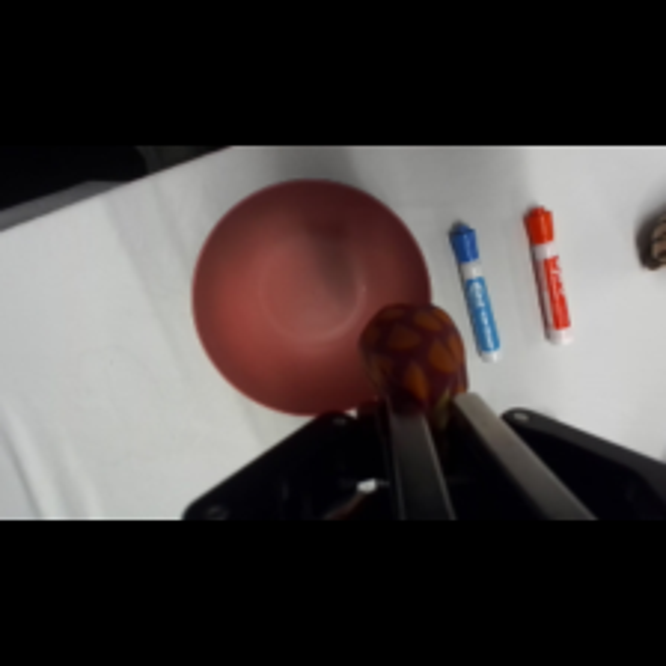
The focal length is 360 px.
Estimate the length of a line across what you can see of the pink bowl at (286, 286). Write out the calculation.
Actual size ~ 17.4 cm
Opposite edges: (243, 393), (366, 193)
Size in pixels = sqrt((366 - 243)**2 + (393 - 193)**2) = 235 px
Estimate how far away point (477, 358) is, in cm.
33.7
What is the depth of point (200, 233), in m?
0.300
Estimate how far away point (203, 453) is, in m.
0.357
